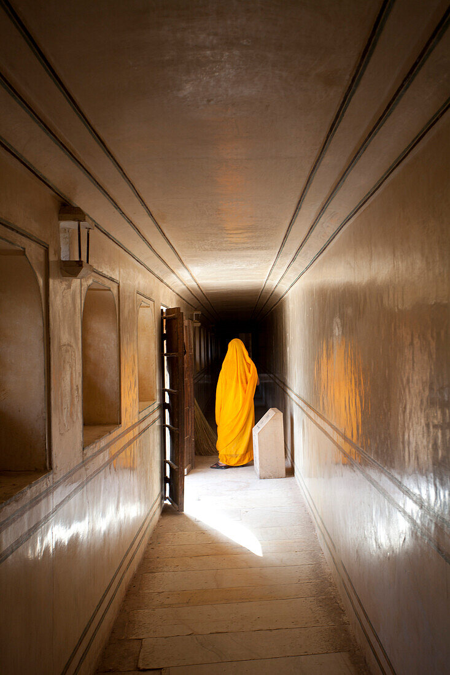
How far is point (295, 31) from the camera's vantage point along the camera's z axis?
1431 mm

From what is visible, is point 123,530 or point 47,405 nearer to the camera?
point 47,405

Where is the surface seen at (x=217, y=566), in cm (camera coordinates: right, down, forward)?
(-7, 214, 438)

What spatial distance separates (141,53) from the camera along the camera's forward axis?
1.52 metres

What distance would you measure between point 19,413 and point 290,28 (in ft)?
6.81

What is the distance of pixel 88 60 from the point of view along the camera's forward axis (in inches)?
60.6

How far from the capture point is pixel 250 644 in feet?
10.6

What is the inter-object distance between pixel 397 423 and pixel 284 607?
7.21 feet

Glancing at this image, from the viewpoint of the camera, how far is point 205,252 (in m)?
5.04

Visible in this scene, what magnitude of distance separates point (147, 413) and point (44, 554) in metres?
2.90

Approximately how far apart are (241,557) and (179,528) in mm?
1047

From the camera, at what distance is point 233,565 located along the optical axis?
14.4ft

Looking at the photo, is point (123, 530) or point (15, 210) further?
point (123, 530)

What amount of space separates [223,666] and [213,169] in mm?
3074

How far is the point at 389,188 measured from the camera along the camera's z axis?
7.98 ft

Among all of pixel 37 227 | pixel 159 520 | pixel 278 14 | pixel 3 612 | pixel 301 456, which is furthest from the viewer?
pixel 301 456

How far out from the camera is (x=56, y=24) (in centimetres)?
136

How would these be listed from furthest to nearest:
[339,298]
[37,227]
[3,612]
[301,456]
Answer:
[301,456] > [339,298] > [37,227] > [3,612]

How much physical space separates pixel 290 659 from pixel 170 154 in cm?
318

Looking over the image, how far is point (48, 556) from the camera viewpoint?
2.32m

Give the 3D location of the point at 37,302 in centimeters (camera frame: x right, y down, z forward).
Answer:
(-95, -18, 238)

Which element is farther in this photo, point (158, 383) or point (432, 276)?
point (158, 383)

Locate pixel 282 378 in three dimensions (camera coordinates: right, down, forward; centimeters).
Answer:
(115, 82, 938)
